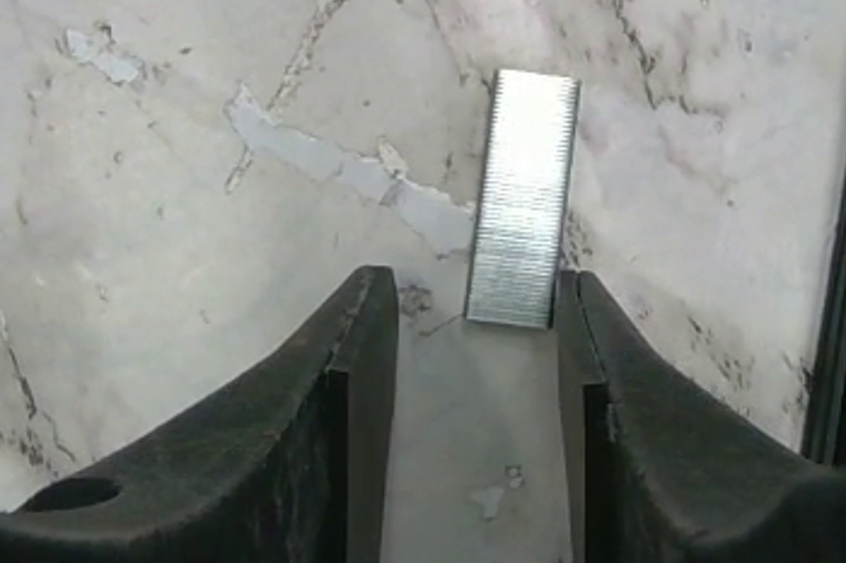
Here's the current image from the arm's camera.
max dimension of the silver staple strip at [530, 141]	4 cm.
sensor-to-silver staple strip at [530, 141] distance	16 cm.
